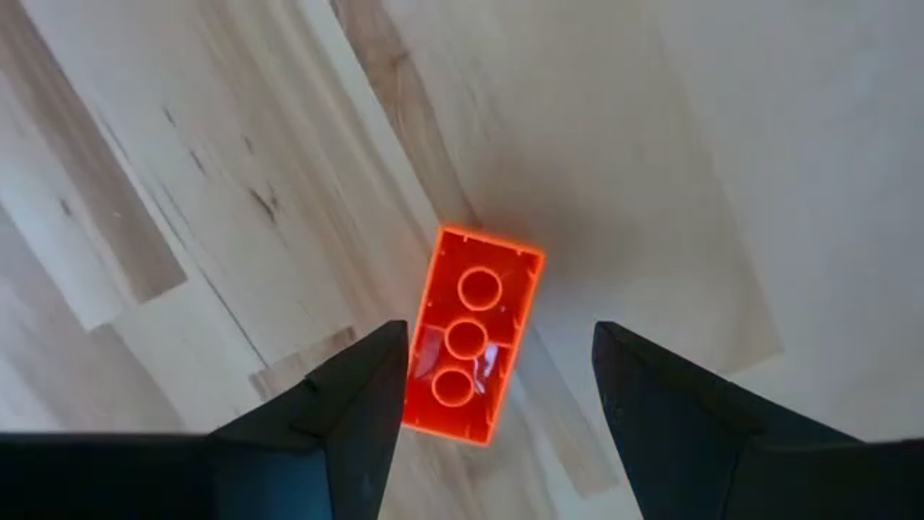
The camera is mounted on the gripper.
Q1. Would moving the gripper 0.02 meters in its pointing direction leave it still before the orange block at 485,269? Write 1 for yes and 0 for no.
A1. 1

